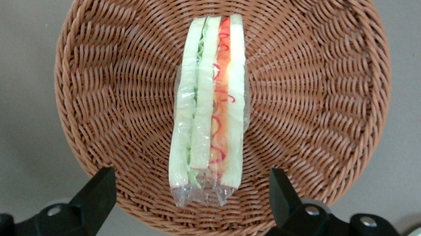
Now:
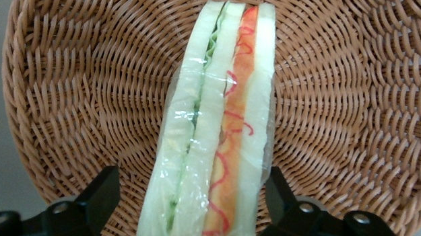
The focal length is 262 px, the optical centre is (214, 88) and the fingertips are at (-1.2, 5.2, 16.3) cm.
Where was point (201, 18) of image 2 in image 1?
[190, 31]
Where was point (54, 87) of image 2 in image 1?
[90, 97]
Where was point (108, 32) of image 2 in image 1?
[123, 51]
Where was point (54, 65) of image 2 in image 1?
[89, 81]
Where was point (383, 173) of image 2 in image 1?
[342, 125]
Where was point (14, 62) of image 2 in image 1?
[63, 81]
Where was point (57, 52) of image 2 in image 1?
[90, 70]
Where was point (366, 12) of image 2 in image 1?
[309, 10]
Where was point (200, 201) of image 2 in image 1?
[205, 143]
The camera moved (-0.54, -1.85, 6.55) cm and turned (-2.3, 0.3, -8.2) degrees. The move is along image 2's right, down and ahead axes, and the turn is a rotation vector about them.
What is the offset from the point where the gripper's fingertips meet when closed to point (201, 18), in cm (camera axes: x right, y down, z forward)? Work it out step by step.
Match in image 1: (190, 31)
Lens distortion: small
Without the rotation = (190, 31) rotated by (2.3, -0.3, 8.2) degrees = (198, 17)
Parallax in x = 198 - 201 = -3 px, too small to triangulate
Depth by eye ≈ 16.3 cm
Right of the camera = (x - centre x) * depth / focal length = (201 - 214) * 16.3 / 262 = -0.8 cm
Down from the camera = (y - centre y) * depth / focal length = (18 - 88) * 16.3 / 262 = -4.4 cm
From the fingertips = (right, down, depth) - fingertips = (-0.8, -4.4, 16.3) - (-1.2, 5.2, 16.3) = (0.4, -9.6, 0.0) cm
Would the fingertips close on that exact spot? no
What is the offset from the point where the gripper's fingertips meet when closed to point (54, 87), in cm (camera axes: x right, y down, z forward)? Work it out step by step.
Match in image 1: (90, 97)
Lens distortion: small
Without the rotation = (90, 97) rotated by (2.3, -0.3, 8.2) degrees = (89, 69)
Parallax in x = 89 - 54 = 35 px
Pixels from centre = 89 - 214 = -125 px
Depth = (focal length * move right - pixels from centre * move ahead) / parallax = (262 * (-0.54) - (-125) * 6.55) / 35 = (-141.48 - (-818.75)) / 35 = 677.27 / 35 = 19.4 cm
Right of the camera = (x - centre x) * depth / focal length = (54 - 214) * 19.4 / 262 = -11.8 cm
Down from the camera = (y - centre y) * depth / focal length = (87 - 88) * 19.4 / 262 = -0.1 cm
From the fingertips = (right, down, depth) - fingertips = (-11.8, -0.1, 19.4) - (-1.2, 5.2, 16.3) = (-10.6, -5.3, 3.1) cm
Would the fingertips close on that exact spot? no
